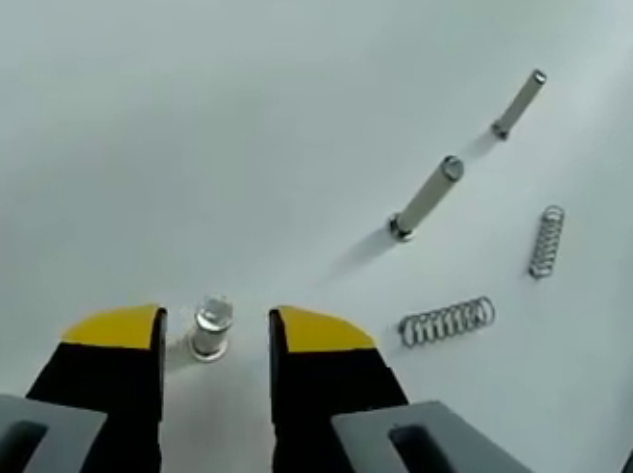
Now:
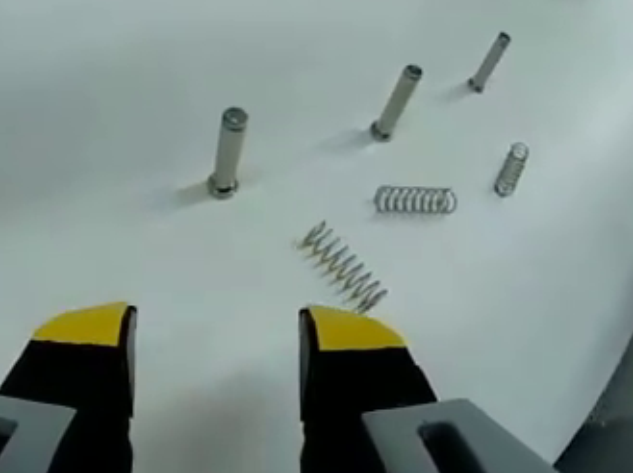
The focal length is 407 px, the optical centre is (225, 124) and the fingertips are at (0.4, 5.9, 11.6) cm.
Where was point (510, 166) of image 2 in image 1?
[546, 236]
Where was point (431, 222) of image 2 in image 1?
[469, 338]
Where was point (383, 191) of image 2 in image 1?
[410, 321]
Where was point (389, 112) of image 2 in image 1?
[414, 209]
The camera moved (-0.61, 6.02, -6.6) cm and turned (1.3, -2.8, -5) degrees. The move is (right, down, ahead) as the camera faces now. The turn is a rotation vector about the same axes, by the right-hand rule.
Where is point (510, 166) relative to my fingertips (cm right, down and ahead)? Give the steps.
In image 1: (546, 236)
Lens distortion: too large to triangulate
Depth: about 24.4 cm
Right of the camera: about 20.9 cm
Down from the camera: about 3.1 cm
Offset = (right, down, depth) - fingertips = (20.9, 3.1, 24.4) - (0.4, 5.9, 11.6) = (20.5, -2.8, 12.8) cm
Between the fingers? no
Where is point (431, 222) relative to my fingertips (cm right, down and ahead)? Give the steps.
In image 1: (469, 338)
Lens distortion: too large to triangulate
Depth: about 21.8 cm
Right of the camera: about 12.5 cm
Down from the camera: about 5.9 cm
Offset = (right, down, depth) - fingertips = (12.5, 5.9, 21.8) - (0.4, 5.9, 11.6) = (12.1, 0.0, 10.2) cm
Between the fingers? no
